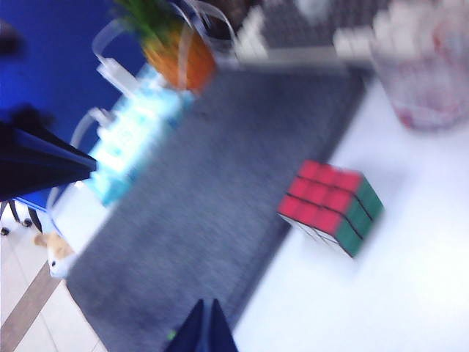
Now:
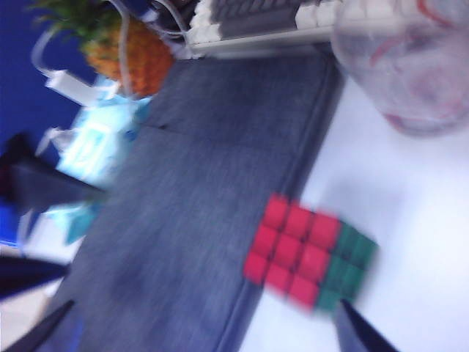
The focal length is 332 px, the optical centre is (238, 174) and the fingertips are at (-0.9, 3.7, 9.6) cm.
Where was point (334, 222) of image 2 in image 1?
[356, 177]
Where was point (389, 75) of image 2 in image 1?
[409, 82]
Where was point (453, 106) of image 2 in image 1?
[452, 110]
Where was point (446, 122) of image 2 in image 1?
[446, 122]
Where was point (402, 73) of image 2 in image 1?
[418, 83]
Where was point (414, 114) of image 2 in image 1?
[423, 113]
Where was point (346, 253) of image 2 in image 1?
[362, 201]
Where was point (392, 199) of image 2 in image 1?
[398, 176]
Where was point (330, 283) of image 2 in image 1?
[349, 218]
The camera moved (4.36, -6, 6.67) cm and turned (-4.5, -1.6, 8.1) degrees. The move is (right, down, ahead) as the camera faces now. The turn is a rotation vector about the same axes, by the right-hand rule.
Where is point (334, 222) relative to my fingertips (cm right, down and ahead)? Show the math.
Match in image 1: (356, 177)
Lens distortion: small
Corrected for the turn = (356, 177) rotated by (4.5, 1.6, -8.1) degrees = (364, 133)
Disparity in y = 133 - 222 = -89 px
Pixels from centre = 133 - 174 = -41 px
Depth = (focal length × move down - pixels from centre × move ahead) / disparity = (332 × (-6) - (-41) × 6.67) / (-89) = (-1992 - (-273.47)) / (-89) = -1718.53 / (-89) = 19.3 cm
Right of the camera = (x - centre x) × depth / focal length = (334 - 238) × 19.3 / 332 = 5.6 cm
Down from the camera = (y - centre y) × depth / focal length = (222 - 174) × 19.3 / 332 = 2.8 cm
Offset = (right, down, depth) - fingertips = (5.6, 2.8, 19.3) - (-0.9, 3.7, 9.6) = (6.5, -0.9, 9.7) cm
Between the fingers? no
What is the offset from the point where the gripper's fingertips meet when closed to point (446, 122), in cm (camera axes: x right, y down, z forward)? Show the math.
Match in image 1: (446, 122)
Lens distortion: small
Corrected for the turn = (446, 122) rotated by (4.5, 1.6, -8.1) degrees = (452, 63)
Disparity in y = 63 - 122 = -59 px
Pixels from centre = 63 - 174 = -111 px
Depth = (focal length × move down - pixels from centre × move ahead) / disparity = (332 × (-6) - (-111) × 6.67) / (-59) = (-1992 - (-740.37)) / (-59) = -1251.63 / (-59) = 21.2 cm
Right of the camera = (x - centre x) × depth / focal length = (446 - 238) × 21.2 / 332 = 13.3 cm
Down from the camera = (y - centre y) × depth / focal length = (122 - 174) × 21.2 / 332 = -3.3 cm
Offset = (right, down, depth) - fingertips = (13.3, -3.3, 21.2) - (-0.9, 3.7, 9.6) = (14.2, -7.0, 11.6) cm
Between the fingers? no
